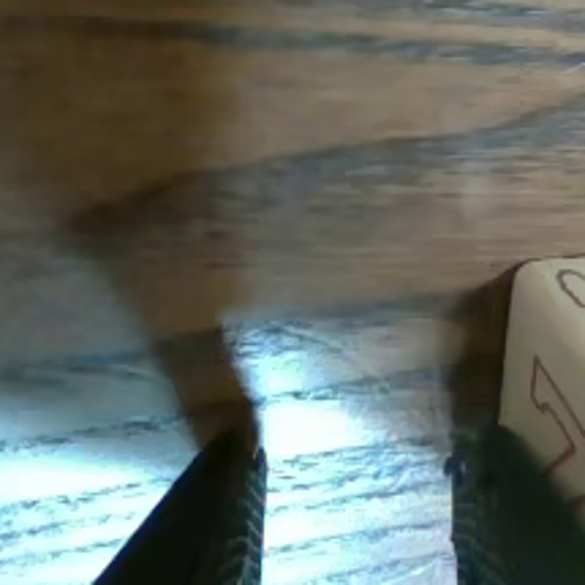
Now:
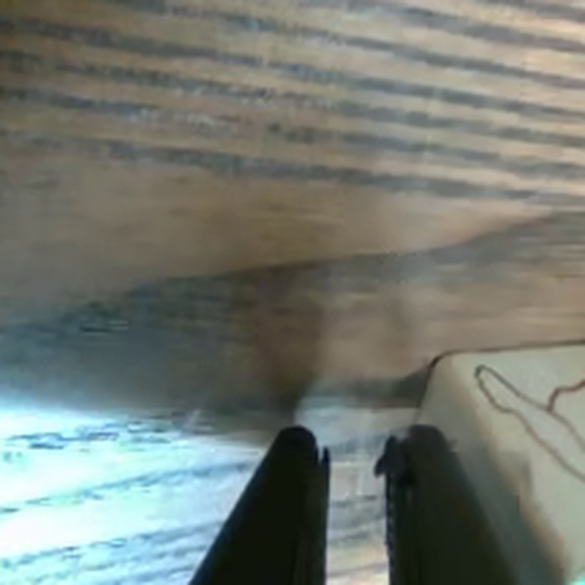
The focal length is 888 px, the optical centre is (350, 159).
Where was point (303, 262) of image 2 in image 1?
[328, 150]
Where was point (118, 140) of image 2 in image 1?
[95, 13]
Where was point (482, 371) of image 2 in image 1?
[566, 274]
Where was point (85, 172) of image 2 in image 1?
[67, 53]
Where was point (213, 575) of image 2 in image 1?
on the gripper
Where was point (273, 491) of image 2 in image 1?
on the gripper
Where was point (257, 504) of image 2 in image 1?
on the gripper
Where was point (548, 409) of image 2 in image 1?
out of view
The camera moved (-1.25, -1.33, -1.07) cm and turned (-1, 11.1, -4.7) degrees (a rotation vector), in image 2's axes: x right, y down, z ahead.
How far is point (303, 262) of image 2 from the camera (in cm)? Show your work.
Same point in image 1: (328, 150)
Lens distortion: small
With the camera's turn undone = (328, 150) rotated by (1, -11.1, 4.7) degrees = (154, 125)
Disparity in x = 154 - 303 = -149 px
Pixels from centre = 154 - 350 = -196 px
Depth = (focal length * move right - pixels from centre * move ahead) / disparity = (888 * (-1.25) - (-196) * (-1.07)) / (-149) = (-1110 - 209.72) / (-149) = -1319.72 / (-149) = 8.9 cm
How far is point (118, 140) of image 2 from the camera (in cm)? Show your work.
Same point in image 1: (95, 13)
Lens distortion: small
With the camera's turn undone = (95, 13) rotated by (1, -11.1, 4.7) degrees = (-91, -45)
Disparity in x = -91 - 118 = -209 px
Pixels from centre = -91 - 350 = -441 px
Depth = (focal length * move right - pixels from centre * move ahead) / disparity = (888 * (-1.25) - (-441) * (-1.07)) / (-209) = (-1110 - 471.87) / (-209) = -1581.87 / (-209) = 7.6 cm
